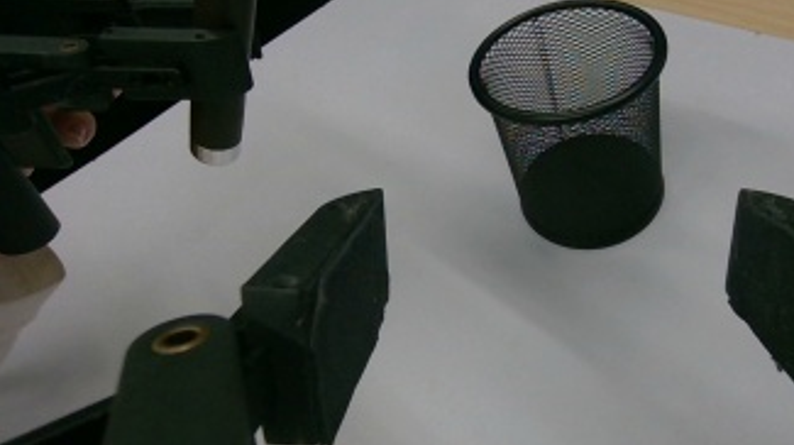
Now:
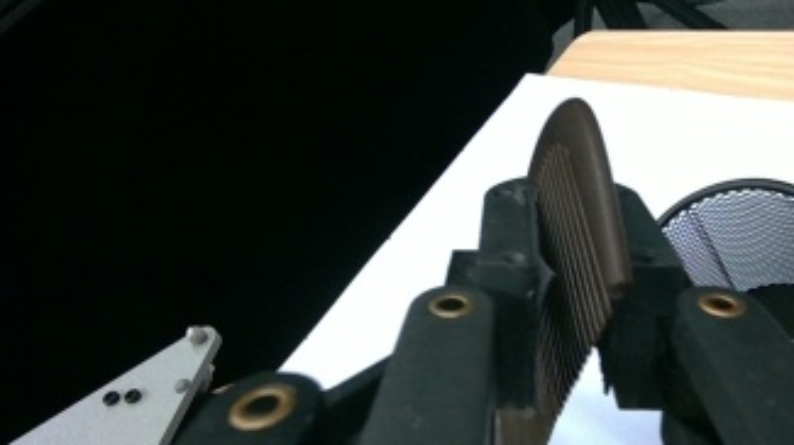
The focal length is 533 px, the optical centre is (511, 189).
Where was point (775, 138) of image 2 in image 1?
hidden
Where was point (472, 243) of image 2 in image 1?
[317, 86]
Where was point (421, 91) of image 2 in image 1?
out of view
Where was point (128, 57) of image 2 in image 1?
out of view
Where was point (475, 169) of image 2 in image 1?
[334, 24]
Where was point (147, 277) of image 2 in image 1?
out of view
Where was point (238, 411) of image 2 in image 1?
on the gripper
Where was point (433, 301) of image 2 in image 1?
on the gripper
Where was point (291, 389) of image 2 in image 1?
on the gripper
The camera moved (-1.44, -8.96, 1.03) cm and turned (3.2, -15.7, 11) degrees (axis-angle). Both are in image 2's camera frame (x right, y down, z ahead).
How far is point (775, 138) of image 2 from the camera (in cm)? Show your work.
Same point in image 1: hidden, so can't triangulate
Estimated depth ≈ 37.1 cm
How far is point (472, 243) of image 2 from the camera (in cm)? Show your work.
Same point in image 1: (317, 86)
Lens distortion: small
Corrected for the turn = (317, 86) rotated by (-3.2, 15.7, -11) degrees = (459, 145)
Parallax in y = 145 - 243 = -98 px
Pixels from centre = 145 - 189 = -44 px
Depth = (focal length × move down - pixels from centre × move ahead) / parallax = (533 × (-8.96) - (-44) × 1.03) / (-98) = (-4775.68 - (-45.32)) / (-98) = -4730.36 / (-98) = 48.3 cm
